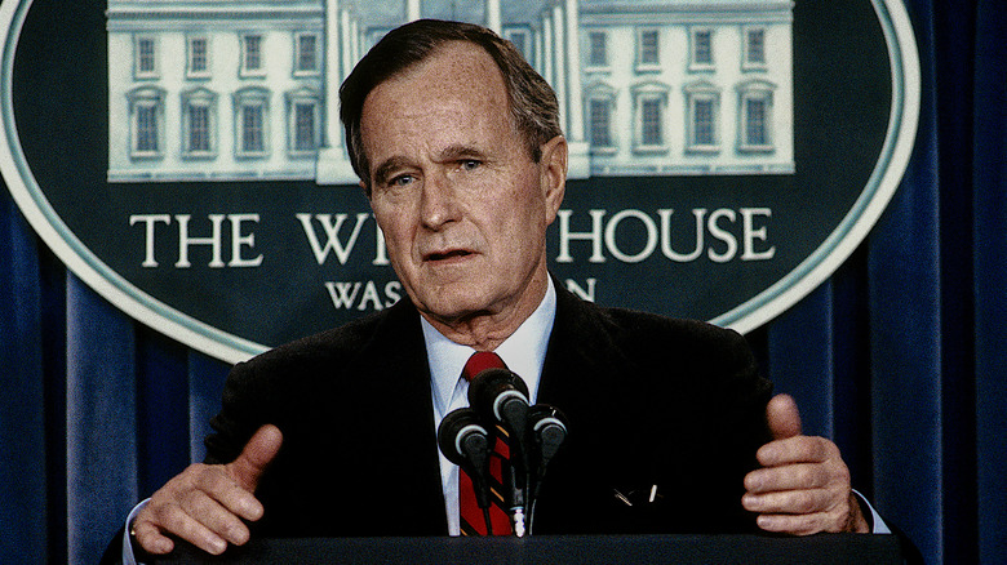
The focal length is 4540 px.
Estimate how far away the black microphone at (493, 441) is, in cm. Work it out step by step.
Opposite edges: (489, 368), (504, 535)
Physical span across the line of sight ≈ 13.3 cm
Apparent span = √((504 - 489)² + (535 - 368)²) = 168 px
Depth = focal length × physical span / apparent span = 4540 × 13.3 / 168 = 359.4 cm
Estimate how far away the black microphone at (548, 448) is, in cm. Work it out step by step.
Opposite edges: (536, 406), (533, 527)
Physical span across the line of sight ≈ 9.6 cm
Apparent span = √((536 - 533)² + (527 - 406)²) = 121 px
Depth = focal length × physical span / apparent span = 4540 × 9.6 / 121 = 360.2 cm
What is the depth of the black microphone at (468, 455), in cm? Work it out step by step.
Opposite edges: (438, 427), (490, 503)
Physical span across the line of sight ≈ 7.3 cm
Apparent span = √((490 - 438)² + (503 - 427)²) = 92 px
Depth = focal length × physical span / apparent span = 4540 × 7.3 / 92 = 360.2 cm
